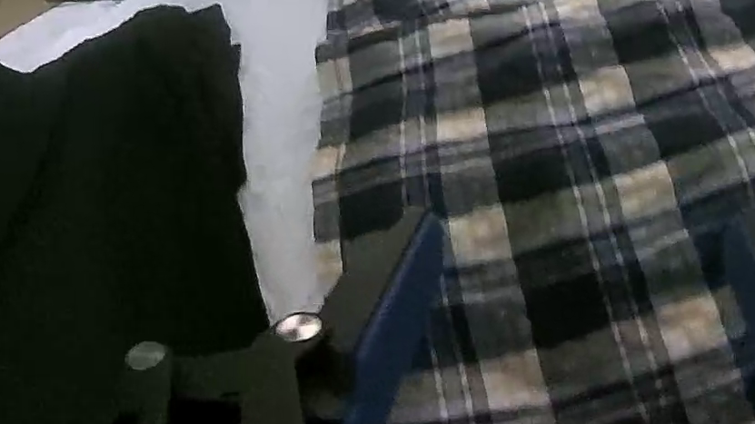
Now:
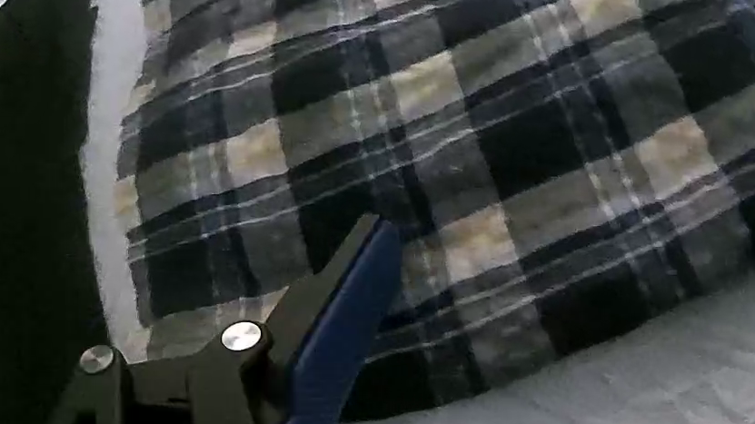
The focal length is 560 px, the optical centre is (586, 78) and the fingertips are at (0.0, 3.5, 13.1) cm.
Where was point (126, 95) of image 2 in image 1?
[305, 153]
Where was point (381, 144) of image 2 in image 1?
[605, 238]
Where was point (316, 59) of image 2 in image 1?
[539, 155]
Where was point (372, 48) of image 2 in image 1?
[594, 152]
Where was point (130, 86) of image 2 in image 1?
[309, 145]
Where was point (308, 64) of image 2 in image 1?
[531, 160]
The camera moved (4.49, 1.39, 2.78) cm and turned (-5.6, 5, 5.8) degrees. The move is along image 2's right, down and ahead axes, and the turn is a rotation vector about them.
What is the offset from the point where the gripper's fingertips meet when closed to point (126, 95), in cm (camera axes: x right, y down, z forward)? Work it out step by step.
In image 1: (305, 153)
Lens distortion: too large to triangulate
Depth ~ 15.9 cm
Right of the camera ~ -17.4 cm
Down from the camera ~ 0.6 cm
Offset = (right, down, depth) - fingertips = (-17.4, 0.6, 15.9) - (0.0, 3.5, 13.1) = (-17.4, -2.9, 2.8) cm
Between the fingers? no
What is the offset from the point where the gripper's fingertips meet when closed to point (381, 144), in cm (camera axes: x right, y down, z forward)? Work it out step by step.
In image 1: (605, 238)
Lens distortion: small
Without the rotation = (605, 238) rotated by (5.6, -5, -5.8) degrees = (569, 180)
Disparity in x = 569 - 381 = 188 px
Pixels from centre = 569 - 586 = -17 px
Depth = (focal length * move right - pixels from centre * move ahead) / disparity = (560 * 4.49 - (-17) * 2.78) / 188 = (2514.4 - (-47.26)) / 188 = 2561.66 / 188 = 13.6 cm
Right of the camera ~ -5.2 cm
Down from the camera ~ 1.7 cm
Offset = (right, down, depth) - fingertips = (-5.2, 1.7, 13.6) - (0.0, 3.5, 13.1) = (-5.2, -1.8, 0.5) cm
Between the fingers? no
